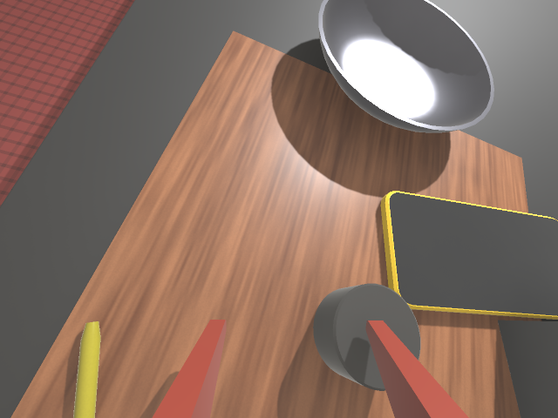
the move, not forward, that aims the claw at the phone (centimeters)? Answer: right: 11.8, up: 0.2
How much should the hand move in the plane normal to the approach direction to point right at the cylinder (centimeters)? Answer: right: 2.5, down: 0.5
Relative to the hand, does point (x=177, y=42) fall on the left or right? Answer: left
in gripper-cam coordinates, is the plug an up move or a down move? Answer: down
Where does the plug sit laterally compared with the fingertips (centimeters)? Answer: left: 8.6
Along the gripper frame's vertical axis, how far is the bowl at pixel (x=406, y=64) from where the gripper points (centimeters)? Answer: up: 13.6
